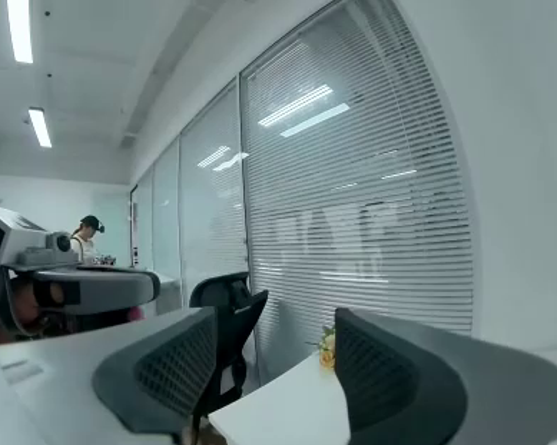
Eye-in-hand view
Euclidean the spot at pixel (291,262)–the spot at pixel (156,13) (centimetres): 301.4
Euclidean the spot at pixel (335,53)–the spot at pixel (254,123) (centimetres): 68.3
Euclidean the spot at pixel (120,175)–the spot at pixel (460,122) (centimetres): 587.1
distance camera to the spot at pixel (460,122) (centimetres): 57.7
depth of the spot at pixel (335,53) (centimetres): 91.7
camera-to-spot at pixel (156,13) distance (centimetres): 160.7
